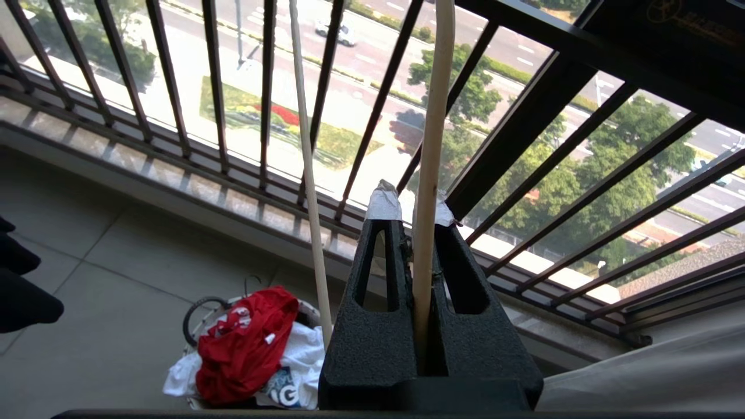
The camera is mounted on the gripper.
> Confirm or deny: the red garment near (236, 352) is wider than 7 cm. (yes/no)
yes
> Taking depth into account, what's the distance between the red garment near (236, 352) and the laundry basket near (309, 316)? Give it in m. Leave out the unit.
0.232
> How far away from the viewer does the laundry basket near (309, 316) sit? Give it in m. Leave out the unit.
1.027
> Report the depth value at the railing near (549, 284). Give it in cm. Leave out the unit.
122.0
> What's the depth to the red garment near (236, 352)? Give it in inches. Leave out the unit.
32.9
